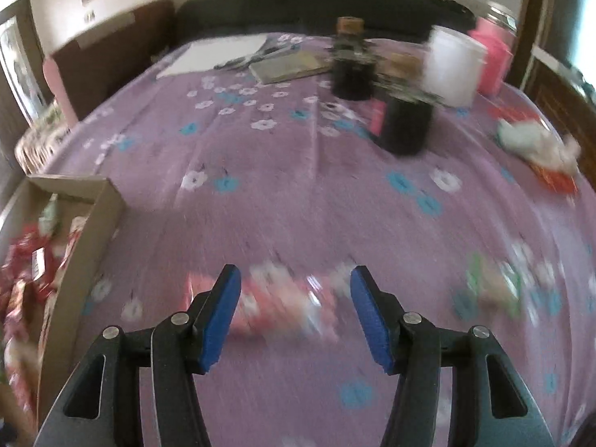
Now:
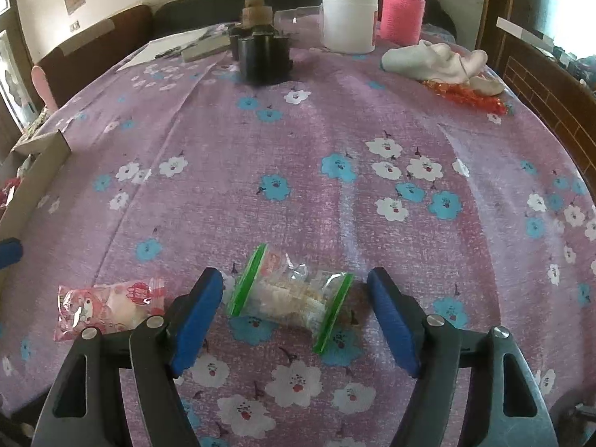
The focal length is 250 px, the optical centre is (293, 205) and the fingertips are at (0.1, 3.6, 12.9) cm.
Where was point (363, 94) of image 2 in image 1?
[500, 186]
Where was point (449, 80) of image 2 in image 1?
[550, 168]
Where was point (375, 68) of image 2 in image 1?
[493, 143]
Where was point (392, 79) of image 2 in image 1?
[509, 160]
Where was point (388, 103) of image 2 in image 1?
[517, 198]
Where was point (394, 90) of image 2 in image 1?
[516, 178]
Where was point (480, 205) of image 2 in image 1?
[569, 297]
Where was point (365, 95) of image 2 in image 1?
[502, 188]
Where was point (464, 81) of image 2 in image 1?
[560, 168]
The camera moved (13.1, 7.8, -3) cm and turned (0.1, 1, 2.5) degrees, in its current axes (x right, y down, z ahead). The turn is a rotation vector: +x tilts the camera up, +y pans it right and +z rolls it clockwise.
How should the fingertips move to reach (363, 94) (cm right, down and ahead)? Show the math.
In image 1: (500, 186)
Lens distortion: too large to triangulate
Estimated depth ~ 21.9 cm
Right of the camera ~ 6.7 cm
Down from the camera ~ -10.8 cm
From the fingertips = (right, down, depth) - fingertips = (6.7, -10.8, 21.9) - (0.1, 3.6, 12.9) = (6.6, -14.4, 9.0) cm
If I closed now, would that point be between the fingertips? no
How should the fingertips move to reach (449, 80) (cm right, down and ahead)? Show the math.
In image 1: (550, 168)
Lens distortion: too large to triangulate
Estimated depth ~ 21.3 cm
Right of the camera ~ 17.4 cm
Down from the camera ~ -13.9 cm
From the fingertips = (right, down, depth) - fingertips = (17.4, -13.9, 21.3) - (0.1, 3.6, 12.9) = (17.3, -17.5, 8.4) cm
If I closed now, would that point be between the fingertips? no
